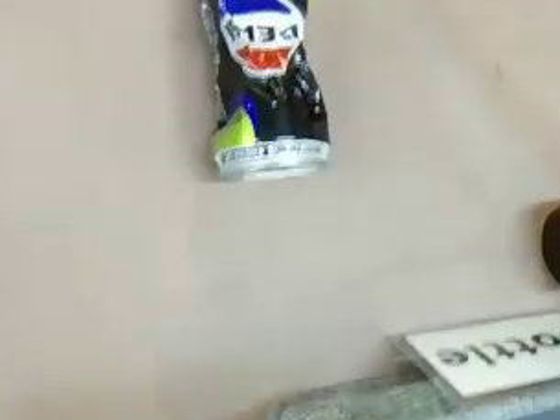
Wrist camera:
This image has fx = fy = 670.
How far is pixel [191, 125] away from pixel [237, 4]?
1) 6.9 cm
2) 4.0 cm
3) 1.3 cm
4) 2.3 cm
1
Can you see whether pixel [434, 28] or pixel [79, 391] is farther from the camera?
1) pixel [434, 28]
2) pixel [79, 391]
1
Between pixel [535, 299] and pixel [237, 4], what's closest to the camera?
1) pixel [237, 4]
2) pixel [535, 299]
1
Estimate the distance from the camera to pixel [500, 156].
1) 38.6 cm
2) 23.6 cm
3) 14.5 cm
4) 63.0 cm
1
In three-dimensional space, how far apart are pixel [535, 299] and pixel [201, 164]?
1) 15.0 cm
2) 21.4 cm
2
need distance pixel [434, 28] to pixel [79, 391]
1) 61.4 cm
2) 28.5 cm
2
How far is pixel [191, 125] from me, looking through this camera?
1) 278.8 cm
2) 34.3 cm
3) 138.7 cm
4) 69.0 cm
2
